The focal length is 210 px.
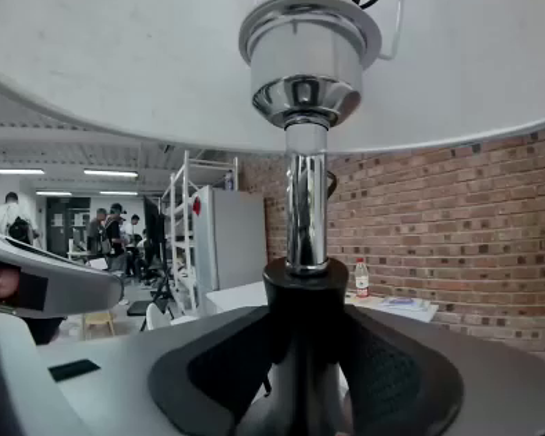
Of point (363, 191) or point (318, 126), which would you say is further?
point (363, 191)

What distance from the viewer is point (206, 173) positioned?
2.277 m

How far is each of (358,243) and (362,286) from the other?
1.202 feet

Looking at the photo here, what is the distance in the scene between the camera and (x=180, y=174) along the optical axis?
2.362m

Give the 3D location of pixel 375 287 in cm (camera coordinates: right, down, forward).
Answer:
(60.2, 42.7, 111.7)

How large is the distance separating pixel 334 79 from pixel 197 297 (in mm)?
2252

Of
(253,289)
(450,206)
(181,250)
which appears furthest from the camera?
(181,250)

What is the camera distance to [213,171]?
2.249 meters

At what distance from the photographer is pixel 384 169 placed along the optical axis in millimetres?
1050

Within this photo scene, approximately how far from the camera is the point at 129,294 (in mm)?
3422

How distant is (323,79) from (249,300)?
127.6cm

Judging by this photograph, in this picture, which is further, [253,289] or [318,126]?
[253,289]

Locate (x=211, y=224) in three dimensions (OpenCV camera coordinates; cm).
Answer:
(-48.5, 5.2, 167.0)

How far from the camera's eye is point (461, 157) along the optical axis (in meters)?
0.704

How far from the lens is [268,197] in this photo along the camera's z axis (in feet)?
6.685

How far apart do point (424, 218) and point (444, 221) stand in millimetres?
106

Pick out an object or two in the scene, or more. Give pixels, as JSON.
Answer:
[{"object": "shade", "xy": [73, 14]}]

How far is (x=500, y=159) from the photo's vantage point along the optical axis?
55.8cm
